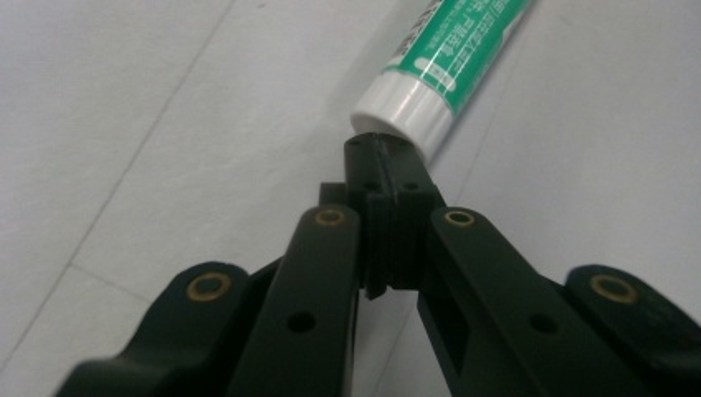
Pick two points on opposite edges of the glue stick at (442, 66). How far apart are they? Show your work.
True span ≈ 2.3 cm
Edge pixels: (404, 42), (475, 87)
Apparent span = √((475 − 404)² + (87 − 42)²) = 84 px
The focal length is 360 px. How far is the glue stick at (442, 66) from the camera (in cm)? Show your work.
Distance from the camera = focal length × true span / apparent span = 360 × 2.3 / 84 = 9.9 cm
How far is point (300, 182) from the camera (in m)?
0.109
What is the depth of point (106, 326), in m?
0.098
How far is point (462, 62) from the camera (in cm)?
9.4
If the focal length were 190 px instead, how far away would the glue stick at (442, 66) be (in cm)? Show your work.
Distance from the camera = focal length × true span / apparent span = 190 × 2.3 / 84 = 5.2 cm
